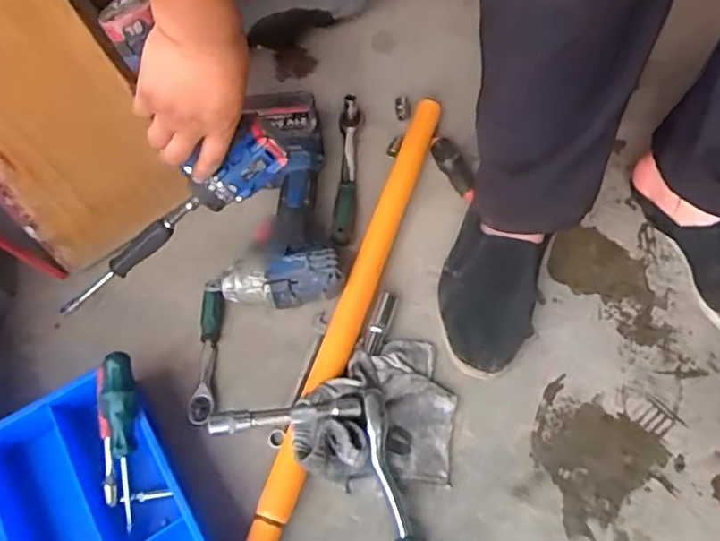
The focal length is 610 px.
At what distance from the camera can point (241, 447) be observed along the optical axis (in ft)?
2.04

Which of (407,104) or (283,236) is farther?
(407,104)

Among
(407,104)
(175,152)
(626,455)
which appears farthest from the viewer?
(407,104)

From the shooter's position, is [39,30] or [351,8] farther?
[351,8]

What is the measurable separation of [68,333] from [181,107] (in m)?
0.35

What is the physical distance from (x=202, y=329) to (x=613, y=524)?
464mm

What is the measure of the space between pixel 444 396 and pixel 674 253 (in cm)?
32.5

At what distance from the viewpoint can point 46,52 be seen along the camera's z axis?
57.0cm

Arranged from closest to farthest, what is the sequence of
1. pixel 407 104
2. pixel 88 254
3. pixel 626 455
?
pixel 626 455 < pixel 88 254 < pixel 407 104

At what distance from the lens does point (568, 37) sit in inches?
17.15

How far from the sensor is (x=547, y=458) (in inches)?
23.98

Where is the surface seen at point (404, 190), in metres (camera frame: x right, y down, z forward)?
(0.054, -0.096, 0.728)

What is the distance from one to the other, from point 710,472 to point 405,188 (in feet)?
1.44

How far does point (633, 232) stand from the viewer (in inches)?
29.13

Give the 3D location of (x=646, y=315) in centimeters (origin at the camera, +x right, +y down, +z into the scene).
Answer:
(32.0, 5.1, 67.8)

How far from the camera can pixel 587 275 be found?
27.82 inches

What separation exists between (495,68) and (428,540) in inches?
17.39

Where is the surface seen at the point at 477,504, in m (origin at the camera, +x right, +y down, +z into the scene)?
(0.115, 0.229, 0.592)

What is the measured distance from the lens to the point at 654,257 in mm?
712

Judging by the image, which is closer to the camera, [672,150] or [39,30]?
[39,30]

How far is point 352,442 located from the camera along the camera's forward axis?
1.863ft

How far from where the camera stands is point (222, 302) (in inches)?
27.10

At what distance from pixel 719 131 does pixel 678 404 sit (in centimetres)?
27.9
